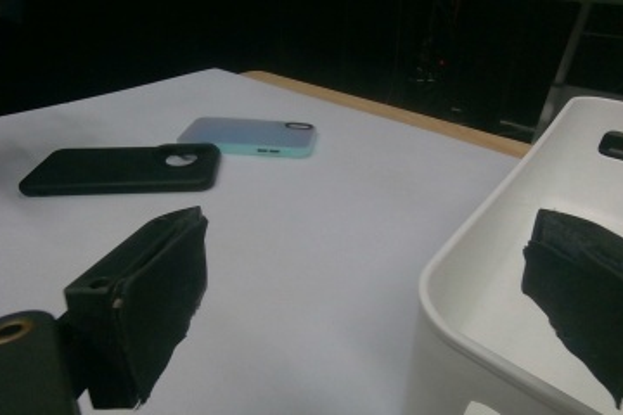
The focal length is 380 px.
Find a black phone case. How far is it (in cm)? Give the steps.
Location: (104, 170)
Edge pixels: (29, 173), (216, 166)
Span in the image = sqrt((216 - 29)^2 + (173 - 166)^2) = 187 px
Real span: about 16.6 cm
Depth = focal length * real span / span in the image = 380 * 16.6 / 187 = 33.7 cm
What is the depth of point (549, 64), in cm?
150.8
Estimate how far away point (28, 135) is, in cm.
42.9
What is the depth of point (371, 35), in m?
1.498
